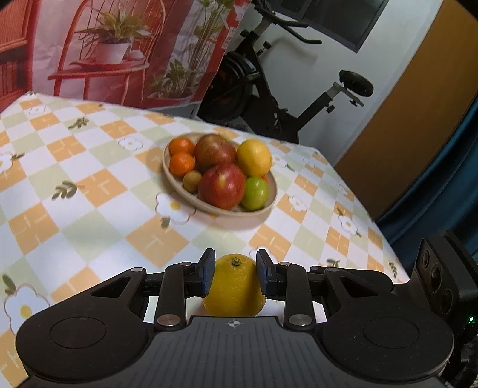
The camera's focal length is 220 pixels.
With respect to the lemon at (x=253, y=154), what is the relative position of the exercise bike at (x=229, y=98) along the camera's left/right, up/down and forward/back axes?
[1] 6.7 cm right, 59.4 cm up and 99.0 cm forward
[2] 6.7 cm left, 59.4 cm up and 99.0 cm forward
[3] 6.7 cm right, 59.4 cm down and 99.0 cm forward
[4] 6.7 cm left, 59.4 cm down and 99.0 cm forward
2
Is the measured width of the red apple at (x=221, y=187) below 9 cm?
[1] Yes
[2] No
1
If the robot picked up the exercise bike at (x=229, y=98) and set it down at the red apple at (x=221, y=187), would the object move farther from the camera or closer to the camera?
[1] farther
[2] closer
2
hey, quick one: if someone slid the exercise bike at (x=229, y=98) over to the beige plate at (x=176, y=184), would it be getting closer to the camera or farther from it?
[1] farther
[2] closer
2
